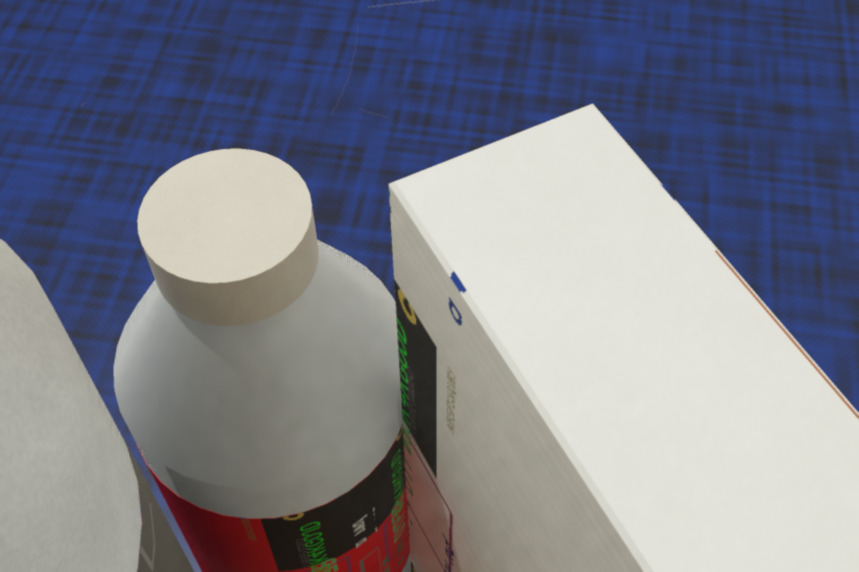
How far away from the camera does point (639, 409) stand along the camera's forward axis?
137 mm

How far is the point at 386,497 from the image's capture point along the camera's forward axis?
0.774 ft

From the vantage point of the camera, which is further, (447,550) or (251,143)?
(251,143)

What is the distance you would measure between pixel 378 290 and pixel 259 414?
0.132ft

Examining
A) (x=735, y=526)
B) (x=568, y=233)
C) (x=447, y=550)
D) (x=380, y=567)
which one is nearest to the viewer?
(x=735, y=526)

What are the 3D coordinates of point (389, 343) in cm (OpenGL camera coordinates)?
(-0.8, -1.2, -21.3)

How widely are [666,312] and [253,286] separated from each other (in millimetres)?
69

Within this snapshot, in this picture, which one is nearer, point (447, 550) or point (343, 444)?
point (343, 444)

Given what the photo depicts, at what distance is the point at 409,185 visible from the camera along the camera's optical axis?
0.160 m

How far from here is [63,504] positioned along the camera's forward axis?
117mm

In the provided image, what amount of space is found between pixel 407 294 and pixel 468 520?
0.052 meters

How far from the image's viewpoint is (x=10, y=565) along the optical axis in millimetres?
108

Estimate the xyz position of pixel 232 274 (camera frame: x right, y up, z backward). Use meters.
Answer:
(-0.033, 0.002, -0.173)

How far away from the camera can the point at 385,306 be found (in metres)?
0.218

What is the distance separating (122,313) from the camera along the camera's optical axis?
35.1 cm

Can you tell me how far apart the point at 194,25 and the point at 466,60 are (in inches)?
4.51

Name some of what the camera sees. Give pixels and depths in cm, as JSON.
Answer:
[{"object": "bottle", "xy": [264, 376], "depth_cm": 19.1}]

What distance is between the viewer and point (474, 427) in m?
0.171
